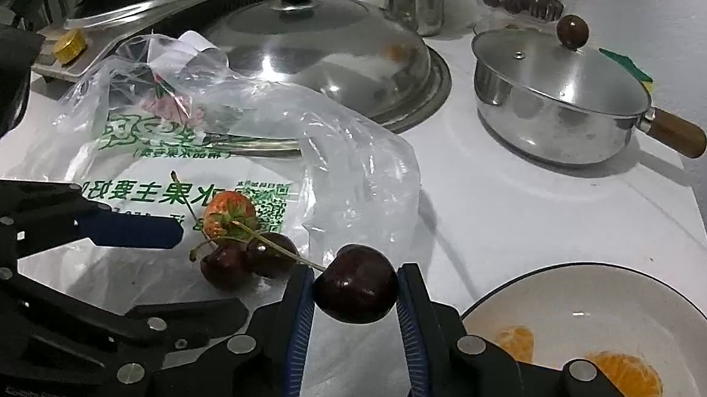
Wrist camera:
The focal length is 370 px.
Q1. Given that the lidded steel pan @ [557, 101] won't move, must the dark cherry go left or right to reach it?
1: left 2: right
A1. 2: right

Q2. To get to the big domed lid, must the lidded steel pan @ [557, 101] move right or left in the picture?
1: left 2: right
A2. 1: left

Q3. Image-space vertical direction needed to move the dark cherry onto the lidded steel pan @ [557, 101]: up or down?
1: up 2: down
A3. 1: up

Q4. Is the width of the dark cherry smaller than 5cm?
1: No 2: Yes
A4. 2: Yes

